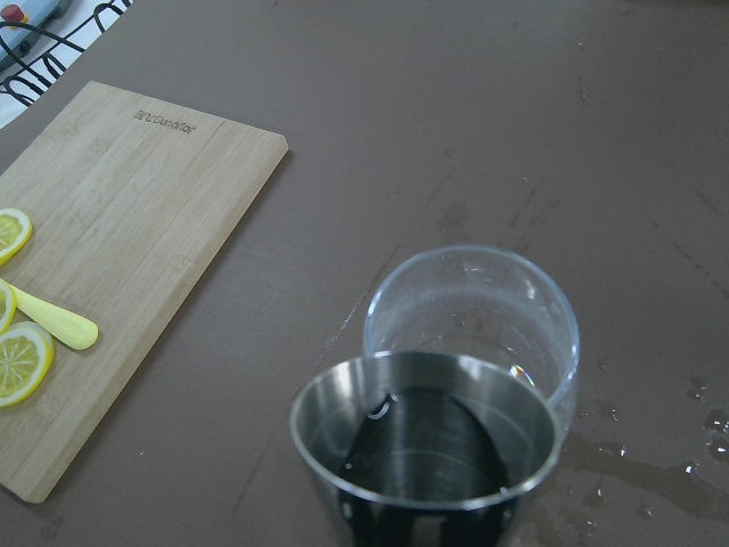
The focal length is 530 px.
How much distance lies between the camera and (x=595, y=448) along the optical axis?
0.32 meters

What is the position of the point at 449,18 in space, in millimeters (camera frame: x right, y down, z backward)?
(84, -257, -527)

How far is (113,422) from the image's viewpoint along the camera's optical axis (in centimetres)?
37.0

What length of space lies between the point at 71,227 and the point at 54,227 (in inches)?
0.64

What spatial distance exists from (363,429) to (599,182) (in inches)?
11.83

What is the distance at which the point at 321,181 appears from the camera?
1.470 ft

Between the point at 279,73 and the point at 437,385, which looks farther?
the point at 279,73

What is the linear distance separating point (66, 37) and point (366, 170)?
0.55m

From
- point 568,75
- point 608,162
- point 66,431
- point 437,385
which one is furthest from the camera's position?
point 568,75

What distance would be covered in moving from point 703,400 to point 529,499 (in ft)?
0.71

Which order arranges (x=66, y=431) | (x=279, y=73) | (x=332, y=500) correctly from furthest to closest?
(x=279, y=73) → (x=66, y=431) → (x=332, y=500)

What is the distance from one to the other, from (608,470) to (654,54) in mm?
363

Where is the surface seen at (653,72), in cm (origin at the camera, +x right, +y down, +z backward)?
(24.7, -17.5, -45.3)

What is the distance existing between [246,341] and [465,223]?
186 mm

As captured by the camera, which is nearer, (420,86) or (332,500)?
(332,500)

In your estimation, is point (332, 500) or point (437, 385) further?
point (437, 385)

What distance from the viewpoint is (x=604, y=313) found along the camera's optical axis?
0.35 meters

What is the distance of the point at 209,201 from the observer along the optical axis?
0.43 metres

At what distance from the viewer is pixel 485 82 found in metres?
0.48

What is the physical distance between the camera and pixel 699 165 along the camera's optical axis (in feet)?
1.31

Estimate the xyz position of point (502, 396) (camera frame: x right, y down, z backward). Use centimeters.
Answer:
(5.1, 4.4, -19.5)

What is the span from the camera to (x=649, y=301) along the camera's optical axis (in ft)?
1.16

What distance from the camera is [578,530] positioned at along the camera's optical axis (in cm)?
29.6
